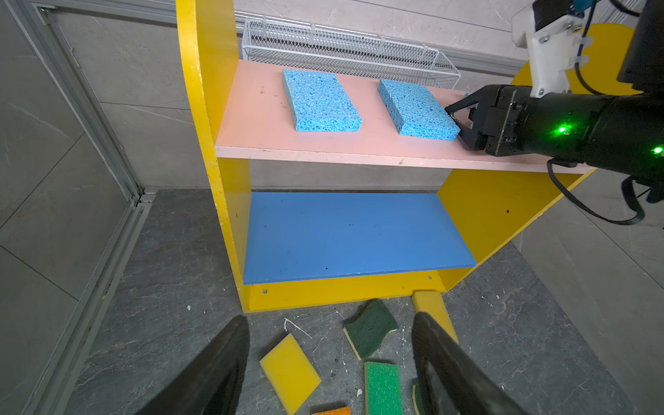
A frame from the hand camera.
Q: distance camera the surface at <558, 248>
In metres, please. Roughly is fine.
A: 0.70 metres.
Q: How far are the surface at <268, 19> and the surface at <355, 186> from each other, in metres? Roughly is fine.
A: 0.53 metres or so.
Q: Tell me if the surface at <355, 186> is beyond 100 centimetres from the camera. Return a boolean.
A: False
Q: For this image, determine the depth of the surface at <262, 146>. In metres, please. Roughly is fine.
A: The camera is 0.22 metres from the surface at <262, 146>.
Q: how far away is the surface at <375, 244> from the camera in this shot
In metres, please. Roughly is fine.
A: Its depth is about 0.50 metres.
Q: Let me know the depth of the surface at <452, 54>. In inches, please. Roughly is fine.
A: The depth is 22 inches.
